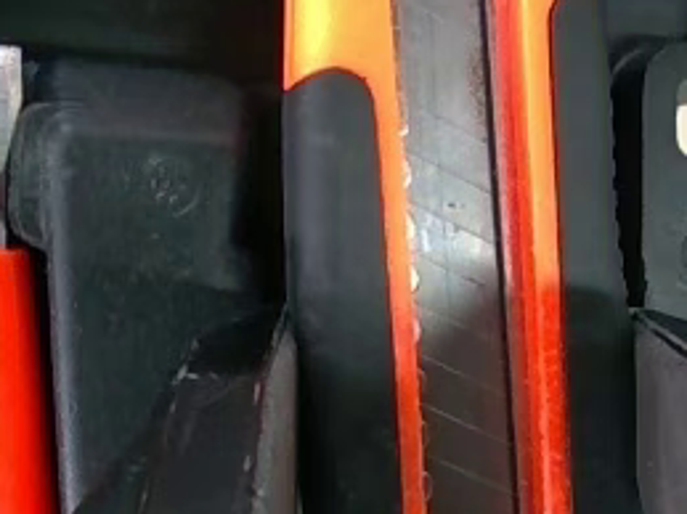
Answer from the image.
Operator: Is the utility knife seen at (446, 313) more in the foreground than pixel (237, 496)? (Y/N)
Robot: N.
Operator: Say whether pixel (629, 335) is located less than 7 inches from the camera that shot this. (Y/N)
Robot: Y.
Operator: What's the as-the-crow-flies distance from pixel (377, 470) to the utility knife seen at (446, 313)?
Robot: 0.6 inches.
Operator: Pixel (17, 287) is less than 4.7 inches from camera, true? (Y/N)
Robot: Y.
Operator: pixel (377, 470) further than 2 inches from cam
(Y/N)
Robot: Y.
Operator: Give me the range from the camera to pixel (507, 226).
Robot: 4.0 inches.
